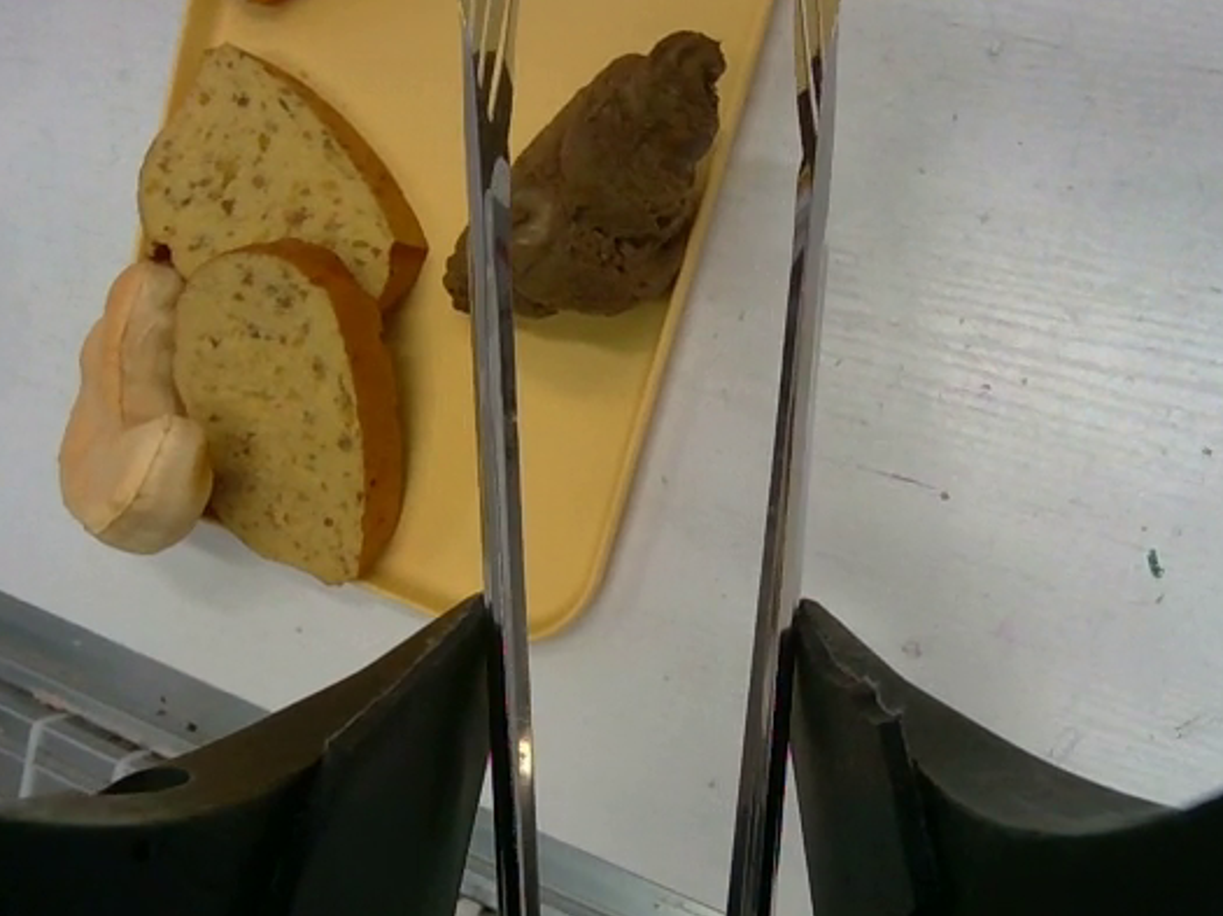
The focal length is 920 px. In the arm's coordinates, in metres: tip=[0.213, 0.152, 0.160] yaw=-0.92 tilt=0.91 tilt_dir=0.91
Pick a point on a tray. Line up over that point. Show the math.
Tray: pixel (366, 26)
Where the gripper would land: (809, 565)
Gap right in the picture ≈ -0.161 m
Gap up in the picture ≈ 0.192 m
Picture right, in the arm's axes = (cos(yaw), sin(yaw)) = (cos(-0.92), sin(-0.92)) = (0.606, -0.796)
Picture up, in the arm's axes = (-sin(yaw), cos(yaw)) = (0.796, 0.606)
Move = gap right * picture right + gap up * picture up = -0.161 * (0.606, -0.796) + 0.192 * (0.796, 0.606) = (0.055, 0.245) m
Goal = tip + move = (0.213, 0.152) + (0.055, 0.245) = (0.268, 0.397) m
Length of the move = sqrt(0.055^2 + 0.245^2) = 0.251 m
Lined up to begin with (within 0.02 m)? 0.251 >= 0.02, so no
